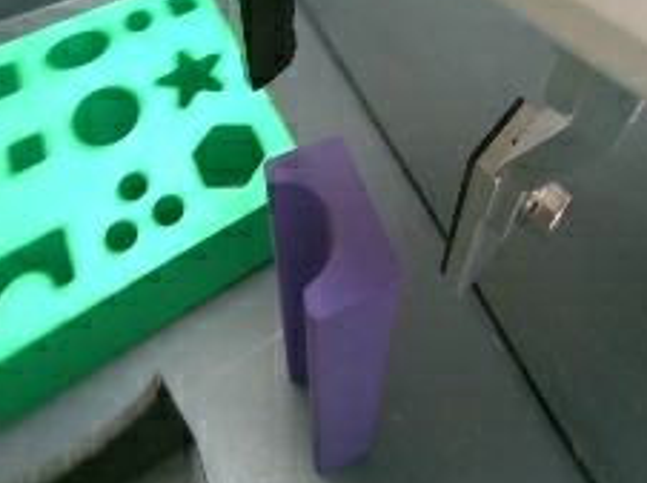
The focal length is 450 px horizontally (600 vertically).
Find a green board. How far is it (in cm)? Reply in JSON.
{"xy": [124, 147], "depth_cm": 32.0}
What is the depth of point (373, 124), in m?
0.41
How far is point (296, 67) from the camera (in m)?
0.44
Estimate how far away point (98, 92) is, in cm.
34.9
